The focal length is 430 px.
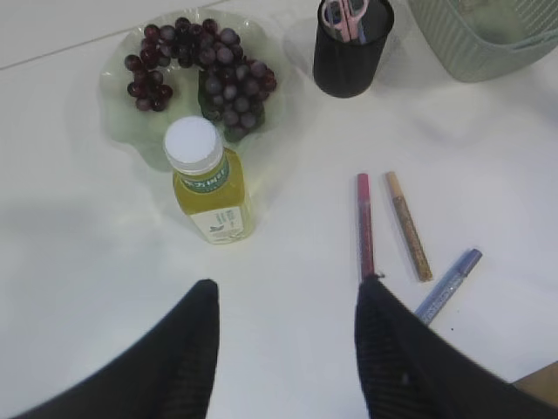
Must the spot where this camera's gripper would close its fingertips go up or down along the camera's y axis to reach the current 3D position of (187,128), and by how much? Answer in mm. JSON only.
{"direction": "up", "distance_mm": 78}

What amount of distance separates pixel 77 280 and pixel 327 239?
0.913 feet

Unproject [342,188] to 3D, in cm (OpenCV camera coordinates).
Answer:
(7.4, -0.7, 50.3)

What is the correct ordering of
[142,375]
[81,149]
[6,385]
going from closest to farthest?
[142,375] < [6,385] < [81,149]

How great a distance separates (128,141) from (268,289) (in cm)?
22.4

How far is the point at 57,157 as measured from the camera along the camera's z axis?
521 millimetres

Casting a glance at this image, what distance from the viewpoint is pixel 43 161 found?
1.705 ft

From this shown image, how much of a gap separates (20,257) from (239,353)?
265 mm

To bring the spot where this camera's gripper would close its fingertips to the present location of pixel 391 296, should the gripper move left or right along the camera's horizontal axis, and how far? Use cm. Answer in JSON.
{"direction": "right", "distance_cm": 2.5}

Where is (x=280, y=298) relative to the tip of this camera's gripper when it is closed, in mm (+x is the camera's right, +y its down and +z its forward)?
(-1, 79, 342)

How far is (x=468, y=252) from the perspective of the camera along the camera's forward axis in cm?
47.6

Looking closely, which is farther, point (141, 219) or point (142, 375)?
point (141, 219)

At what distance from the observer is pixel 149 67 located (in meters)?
0.503

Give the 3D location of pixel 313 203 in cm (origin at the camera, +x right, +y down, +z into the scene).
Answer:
(4.0, 1.0, 49.8)

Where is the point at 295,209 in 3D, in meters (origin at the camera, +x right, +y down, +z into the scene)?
(0.018, 0.017, 0.495)

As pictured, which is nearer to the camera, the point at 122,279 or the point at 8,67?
the point at 122,279

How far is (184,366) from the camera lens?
0.085 m

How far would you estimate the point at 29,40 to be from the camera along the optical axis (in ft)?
1.898

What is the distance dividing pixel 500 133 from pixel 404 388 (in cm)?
52.1

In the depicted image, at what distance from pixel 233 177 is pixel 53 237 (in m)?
0.260

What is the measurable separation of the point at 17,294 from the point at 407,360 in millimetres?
501

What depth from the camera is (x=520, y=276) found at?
1.532 ft

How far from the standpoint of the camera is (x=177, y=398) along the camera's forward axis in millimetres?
80

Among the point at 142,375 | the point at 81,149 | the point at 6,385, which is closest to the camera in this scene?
the point at 142,375

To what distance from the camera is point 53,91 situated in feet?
1.811

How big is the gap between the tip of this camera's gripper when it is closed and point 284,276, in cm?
35.4

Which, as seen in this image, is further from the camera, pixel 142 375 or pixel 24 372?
pixel 24 372
